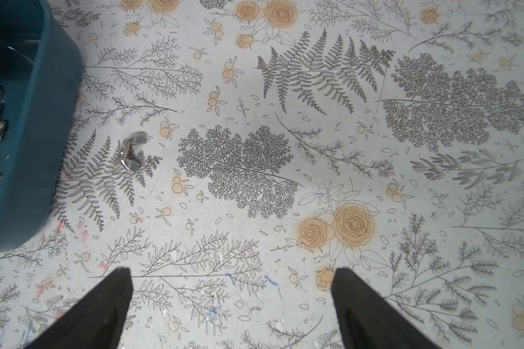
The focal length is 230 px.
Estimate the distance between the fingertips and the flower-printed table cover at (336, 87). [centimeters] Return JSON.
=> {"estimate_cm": 22.7}
